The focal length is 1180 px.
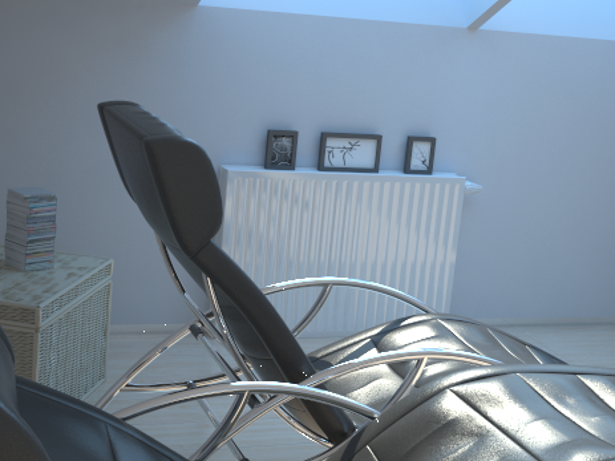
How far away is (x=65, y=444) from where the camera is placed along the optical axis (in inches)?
100

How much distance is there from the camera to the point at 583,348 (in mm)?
5835

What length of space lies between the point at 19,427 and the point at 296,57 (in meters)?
3.55

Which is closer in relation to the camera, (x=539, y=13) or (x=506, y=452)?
(x=506, y=452)

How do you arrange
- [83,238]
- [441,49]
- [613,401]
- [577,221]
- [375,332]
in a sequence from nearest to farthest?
[613,401], [375,332], [83,238], [441,49], [577,221]

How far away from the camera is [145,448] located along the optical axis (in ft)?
9.10

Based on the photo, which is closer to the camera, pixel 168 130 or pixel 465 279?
pixel 168 130

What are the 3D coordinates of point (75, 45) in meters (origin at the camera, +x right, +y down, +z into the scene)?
(-0.99, -0.79, 5.03)

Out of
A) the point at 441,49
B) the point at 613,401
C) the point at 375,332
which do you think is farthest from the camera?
the point at 441,49

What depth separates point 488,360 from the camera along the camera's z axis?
136 inches

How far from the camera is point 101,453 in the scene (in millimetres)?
2622

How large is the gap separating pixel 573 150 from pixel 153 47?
88.0 inches

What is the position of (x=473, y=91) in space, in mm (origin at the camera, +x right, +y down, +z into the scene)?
(810, -680, 5723)

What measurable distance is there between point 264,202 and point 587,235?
6.06 ft

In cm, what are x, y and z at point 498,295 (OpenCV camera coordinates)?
(99, 33, 605)

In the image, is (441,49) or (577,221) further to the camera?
(577,221)

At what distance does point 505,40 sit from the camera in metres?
5.72

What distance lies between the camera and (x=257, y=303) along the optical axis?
127 inches

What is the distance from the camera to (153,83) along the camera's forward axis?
5.18 metres

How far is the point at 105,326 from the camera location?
4732 mm

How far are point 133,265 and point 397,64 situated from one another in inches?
61.0

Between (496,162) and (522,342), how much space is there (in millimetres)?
1750

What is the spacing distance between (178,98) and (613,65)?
2257 mm
